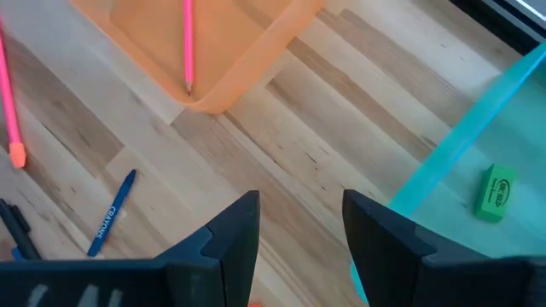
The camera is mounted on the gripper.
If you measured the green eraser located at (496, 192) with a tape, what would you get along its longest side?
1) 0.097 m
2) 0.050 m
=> 2) 0.050 m
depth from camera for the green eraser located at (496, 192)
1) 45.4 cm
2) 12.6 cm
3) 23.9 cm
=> 3) 23.9 cm
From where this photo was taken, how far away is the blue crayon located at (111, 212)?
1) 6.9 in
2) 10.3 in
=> 2) 10.3 in
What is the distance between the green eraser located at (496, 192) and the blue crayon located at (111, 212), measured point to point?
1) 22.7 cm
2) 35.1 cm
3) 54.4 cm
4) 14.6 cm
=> 2) 35.1 cm
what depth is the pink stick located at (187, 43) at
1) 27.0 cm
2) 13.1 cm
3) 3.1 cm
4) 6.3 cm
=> 1) 27.0 cm
